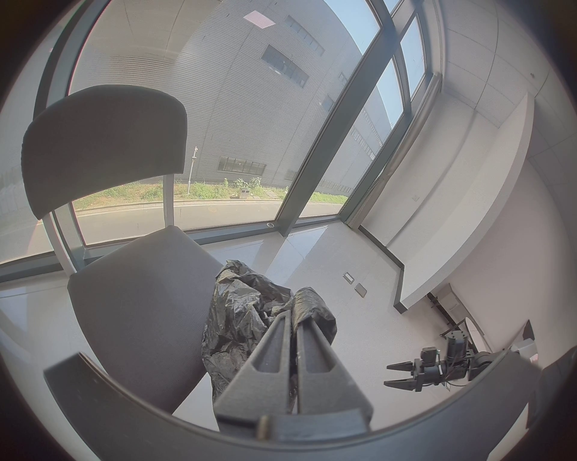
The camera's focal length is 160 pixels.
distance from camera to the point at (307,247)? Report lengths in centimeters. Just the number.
150.1
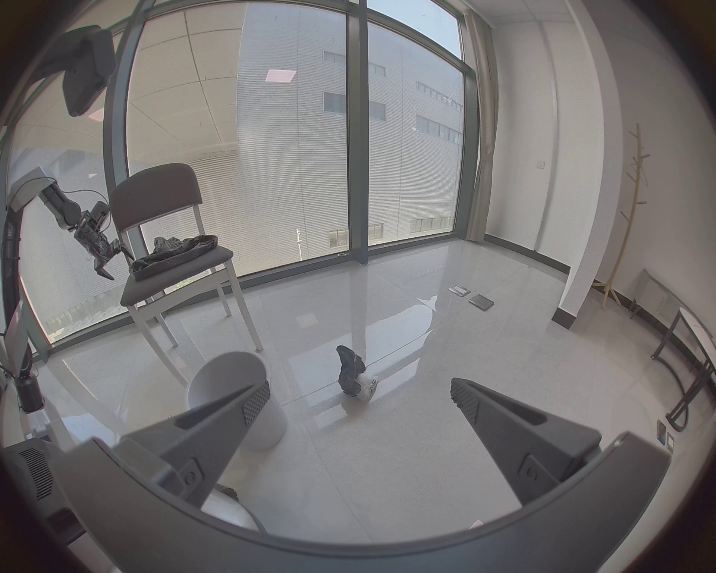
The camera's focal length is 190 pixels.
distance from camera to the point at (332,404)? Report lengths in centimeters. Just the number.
57.3
